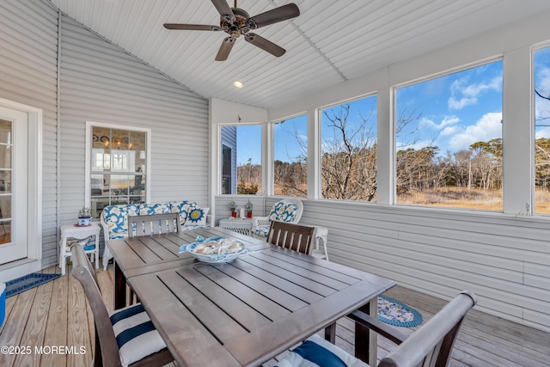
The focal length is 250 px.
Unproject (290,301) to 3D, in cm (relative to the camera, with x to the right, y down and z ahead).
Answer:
(8, 57, 120)

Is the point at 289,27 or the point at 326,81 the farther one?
the point at 326,81

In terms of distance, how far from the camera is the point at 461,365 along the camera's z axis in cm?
183

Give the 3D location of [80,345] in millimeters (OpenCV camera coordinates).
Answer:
(-1583, 1321, 2020)

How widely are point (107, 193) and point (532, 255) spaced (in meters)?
5.86

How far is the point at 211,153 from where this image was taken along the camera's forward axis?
534 cm

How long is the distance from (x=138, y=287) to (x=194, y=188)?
422cm

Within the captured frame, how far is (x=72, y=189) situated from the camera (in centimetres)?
408

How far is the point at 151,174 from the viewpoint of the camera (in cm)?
485

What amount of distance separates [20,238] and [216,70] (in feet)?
12.6

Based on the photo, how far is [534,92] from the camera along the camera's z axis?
2.38 meters

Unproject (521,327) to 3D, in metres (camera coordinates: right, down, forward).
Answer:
(2.29, 1.33, 2.31)

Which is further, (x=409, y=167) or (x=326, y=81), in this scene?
(x=326, y=81)

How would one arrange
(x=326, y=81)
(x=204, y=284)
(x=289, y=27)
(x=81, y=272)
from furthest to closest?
(x=326, y=81) > (x=289, y=27) > (x=204, y=284) > (x=81, y=272)

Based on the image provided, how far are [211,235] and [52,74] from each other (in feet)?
12.2

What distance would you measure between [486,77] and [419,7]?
1.06m

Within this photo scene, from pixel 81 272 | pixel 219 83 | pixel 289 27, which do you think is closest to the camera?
pixel 81 272

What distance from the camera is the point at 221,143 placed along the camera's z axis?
5.41 metres

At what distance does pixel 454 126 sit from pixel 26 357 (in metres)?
4.57

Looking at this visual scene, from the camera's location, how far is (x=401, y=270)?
3201 millimetres

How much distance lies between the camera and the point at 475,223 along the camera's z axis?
8.69ft

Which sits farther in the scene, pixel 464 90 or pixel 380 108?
pixel 380 108

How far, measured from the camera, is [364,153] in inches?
152
